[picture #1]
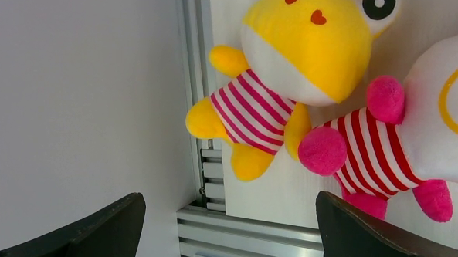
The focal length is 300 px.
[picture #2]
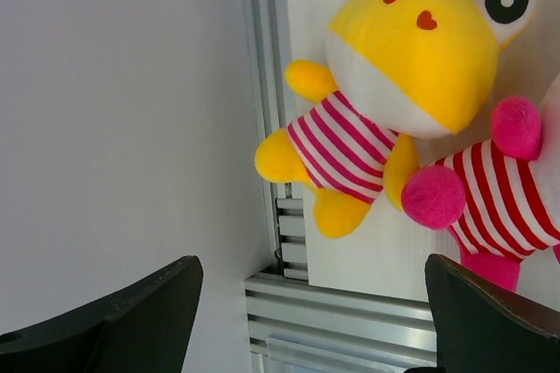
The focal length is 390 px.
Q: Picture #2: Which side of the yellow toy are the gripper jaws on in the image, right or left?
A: left
